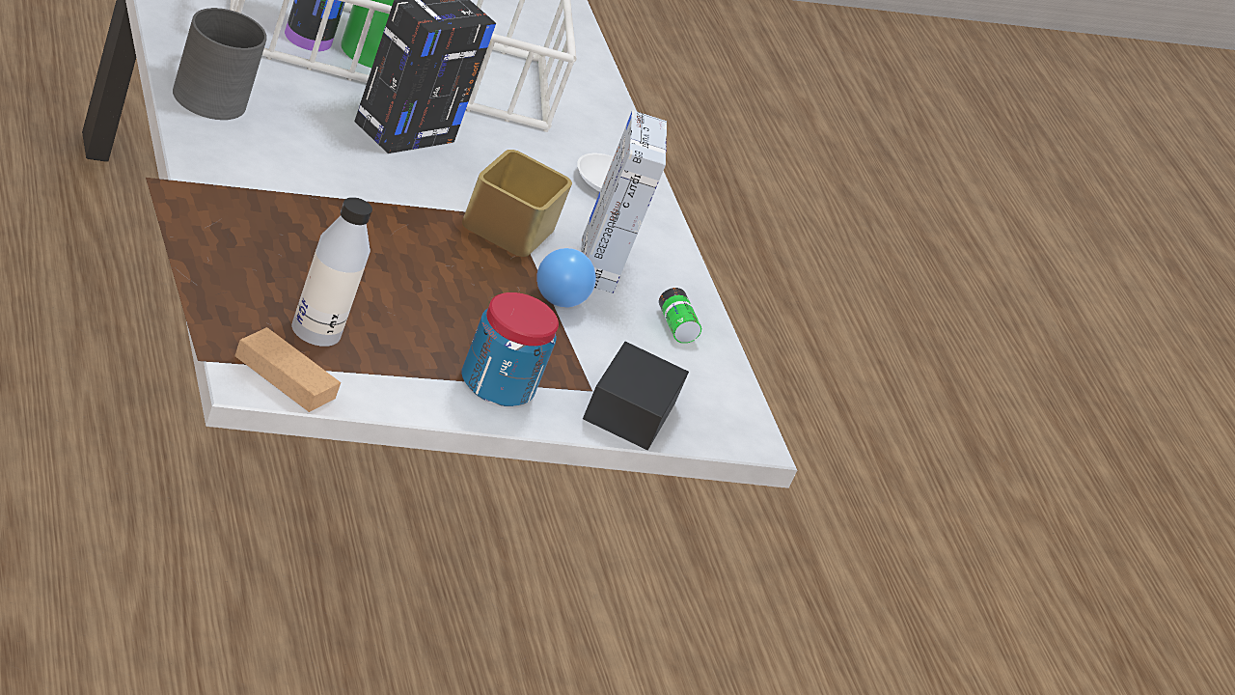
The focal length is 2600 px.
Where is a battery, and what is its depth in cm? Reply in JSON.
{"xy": [679, 315], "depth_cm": 291.0}
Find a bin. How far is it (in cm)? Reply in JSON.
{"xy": [516, 203], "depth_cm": 292.1}
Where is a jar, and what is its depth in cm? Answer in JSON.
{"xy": [510, 349], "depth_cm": 266.0}
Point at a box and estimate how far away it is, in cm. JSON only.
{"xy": [288, 369], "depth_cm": 259.6}
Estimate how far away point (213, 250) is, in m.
2.759
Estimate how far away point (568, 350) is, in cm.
283.1
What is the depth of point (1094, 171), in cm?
582.5
